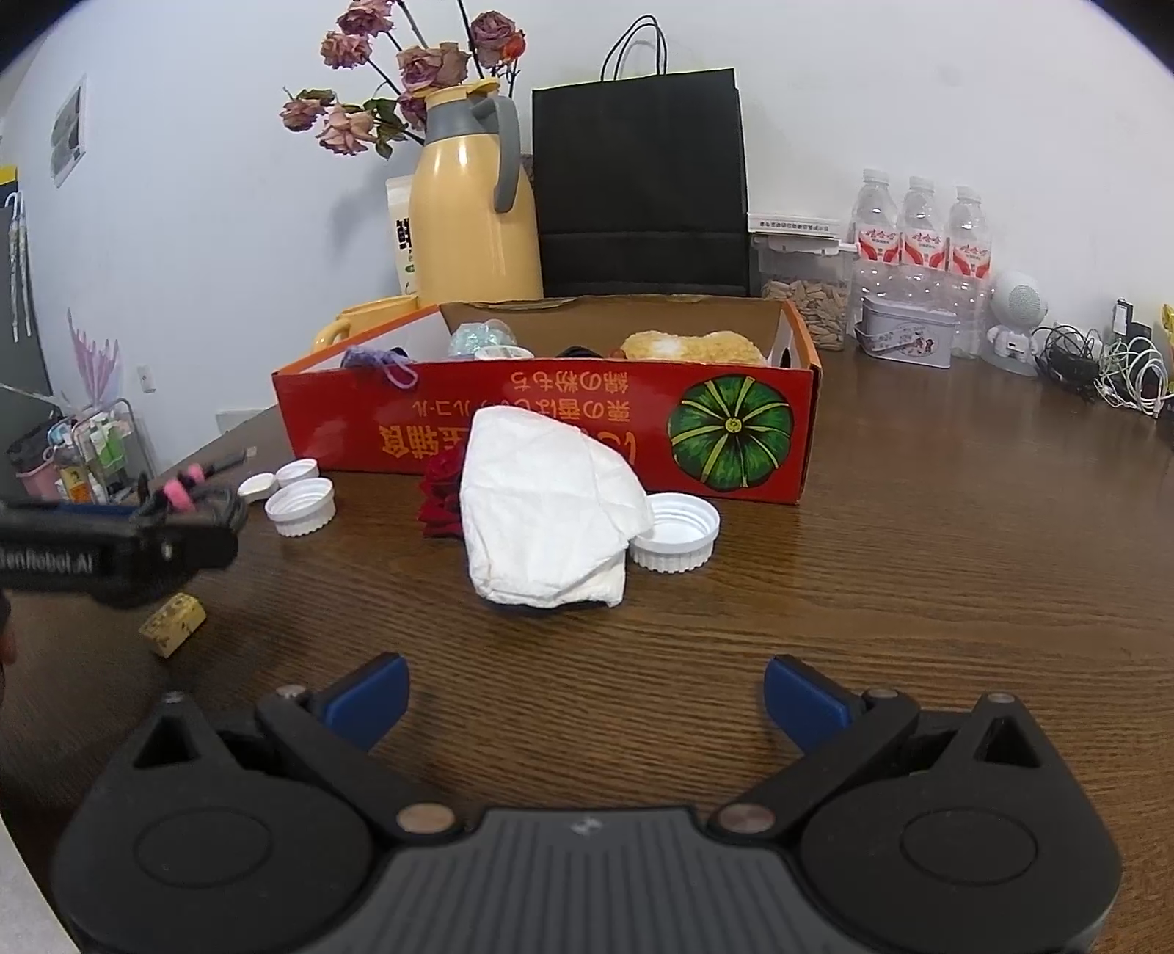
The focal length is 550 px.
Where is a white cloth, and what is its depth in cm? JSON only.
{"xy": [552, 508], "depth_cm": 21.7}
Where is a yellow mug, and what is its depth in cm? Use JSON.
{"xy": [356, 319], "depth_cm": 51.6}
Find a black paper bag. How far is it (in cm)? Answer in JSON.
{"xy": [637, 164], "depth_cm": 52.2}
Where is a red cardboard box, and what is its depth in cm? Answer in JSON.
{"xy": [695, 428], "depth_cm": 25.2}
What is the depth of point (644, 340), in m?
0.333
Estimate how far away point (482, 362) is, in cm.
26.1
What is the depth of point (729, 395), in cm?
23.8
